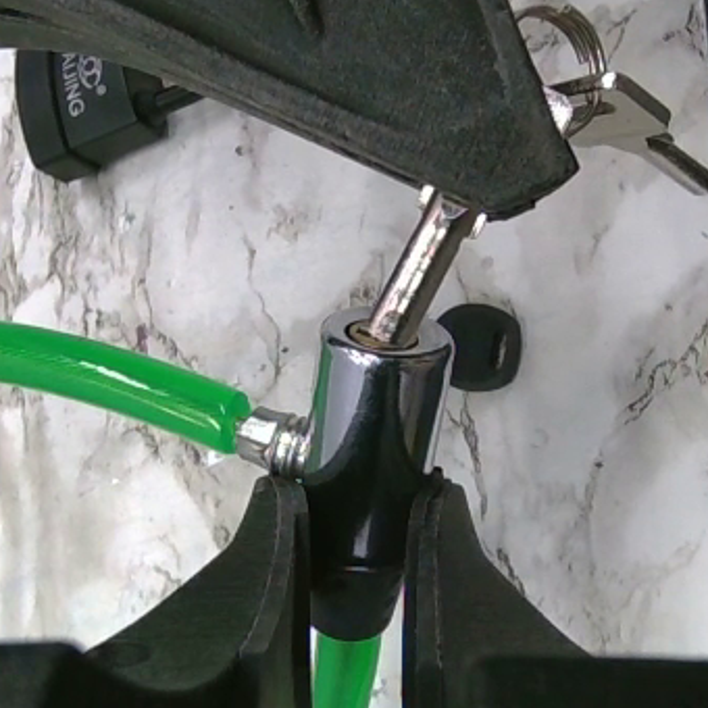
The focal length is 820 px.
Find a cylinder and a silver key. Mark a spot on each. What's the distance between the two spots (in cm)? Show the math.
Cylinder: at (375, 413), depth ~ 12.4 cm
Silver key: at (631, 121), depth ~ 11.6 cm
Difference in the image plane ~ 5.6 cm
Depth difference = 12.4 - 11.6 = 0.8 cm
Total distance = sqrt(difference in the image plane**2 + depth difference**2) = sqrt(5.6**2 + 0.8**2) = 5.7 cm
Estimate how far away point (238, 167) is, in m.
0.297
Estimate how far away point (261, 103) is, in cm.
10.6
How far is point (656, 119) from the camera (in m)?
0.115
